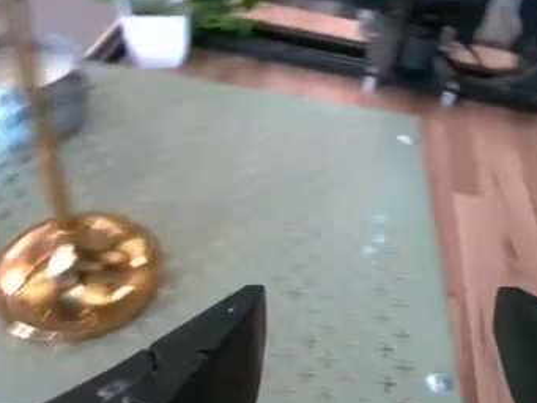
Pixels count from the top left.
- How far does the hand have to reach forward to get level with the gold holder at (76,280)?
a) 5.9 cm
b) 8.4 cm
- b)
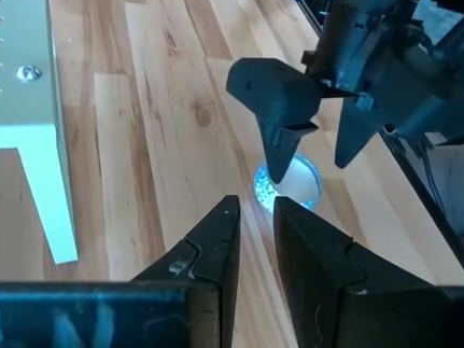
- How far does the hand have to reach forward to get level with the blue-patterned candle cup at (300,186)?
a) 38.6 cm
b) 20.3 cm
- b)
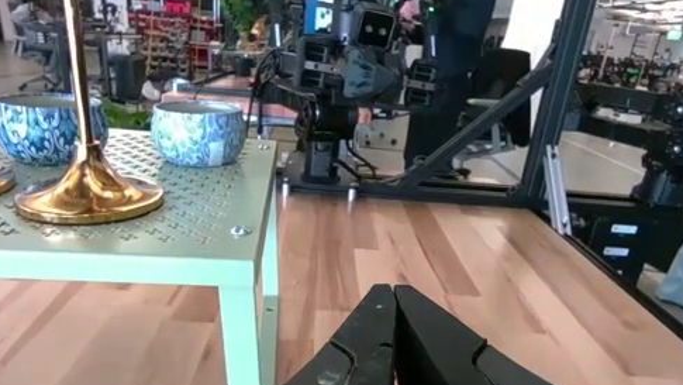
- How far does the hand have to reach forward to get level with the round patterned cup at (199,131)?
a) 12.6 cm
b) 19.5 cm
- b)
